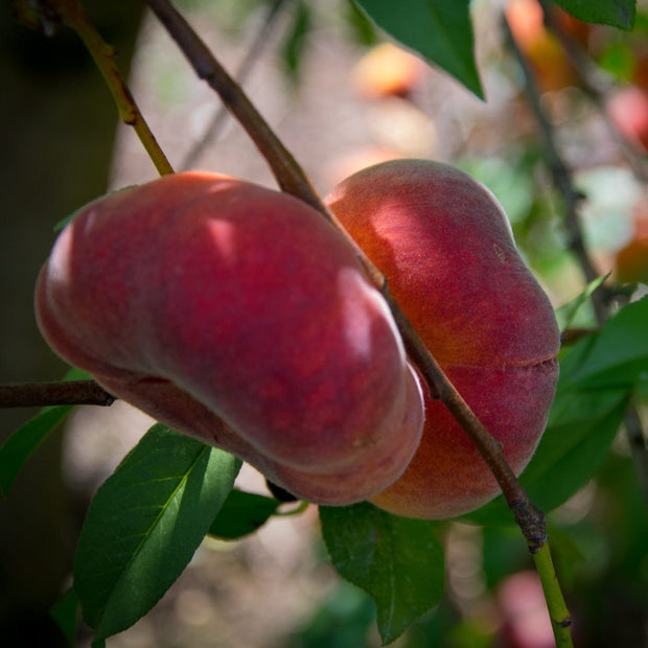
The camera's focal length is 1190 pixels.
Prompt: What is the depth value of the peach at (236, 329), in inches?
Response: around 6.9 inches

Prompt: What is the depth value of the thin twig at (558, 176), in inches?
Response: around 14.6 inches

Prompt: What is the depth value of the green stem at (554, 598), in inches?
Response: around 8.6 inches

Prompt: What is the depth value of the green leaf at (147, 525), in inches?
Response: around 9.3 inches

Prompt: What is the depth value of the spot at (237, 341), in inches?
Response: around 6.9 inches

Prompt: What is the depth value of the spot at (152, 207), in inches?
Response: around 7.2 inches

